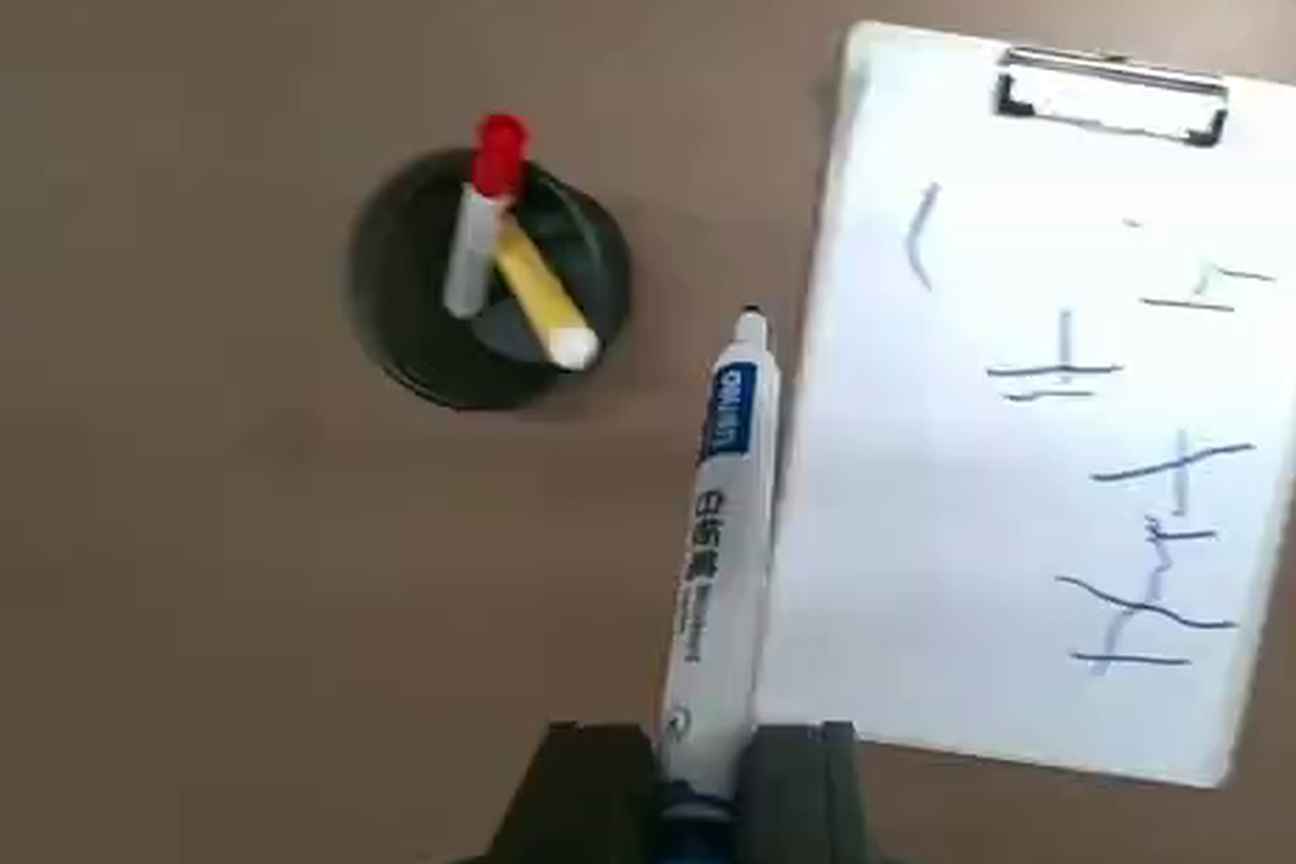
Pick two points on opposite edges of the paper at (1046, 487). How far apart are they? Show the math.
Actual size ≈ 27.6 cm
Edge pixels: (1004, 756), (1103, 136)
Apparent size = √((1103 − 1004)² + (756 − 136)²) = 628 px
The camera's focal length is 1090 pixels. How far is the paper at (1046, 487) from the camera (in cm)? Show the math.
Distance = focal length × actual size / apparent size = 1090 × 27.6 / 628 = 47.9 cm
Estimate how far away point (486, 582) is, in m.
0.490
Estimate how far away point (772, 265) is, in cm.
46.4
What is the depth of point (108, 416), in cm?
48.1
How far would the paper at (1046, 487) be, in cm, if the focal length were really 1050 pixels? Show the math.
Distance = focal length × actual size / apparent size = 1050 × 27.6 / 628 = 46.1 cm
